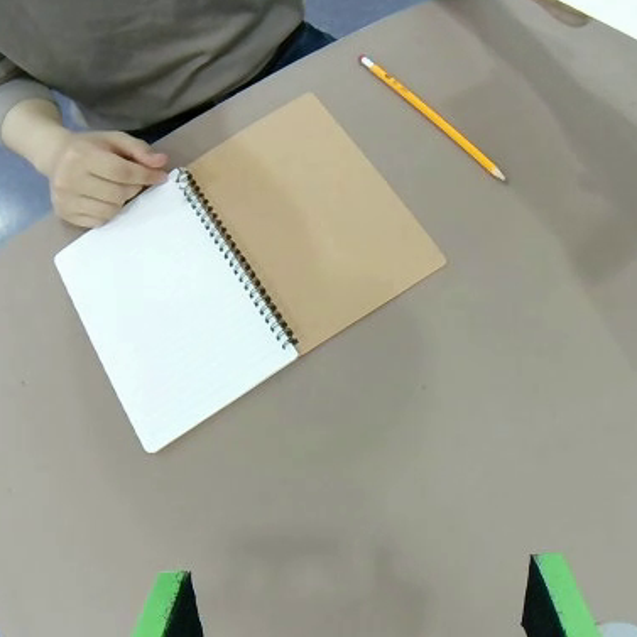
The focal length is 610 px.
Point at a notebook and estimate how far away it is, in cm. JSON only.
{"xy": [274, 242], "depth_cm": 48.9}
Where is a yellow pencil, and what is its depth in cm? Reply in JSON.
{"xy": [382, 75], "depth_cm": 49.3}
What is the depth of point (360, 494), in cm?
43.9
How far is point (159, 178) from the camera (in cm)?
50.5
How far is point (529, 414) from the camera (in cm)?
42.8
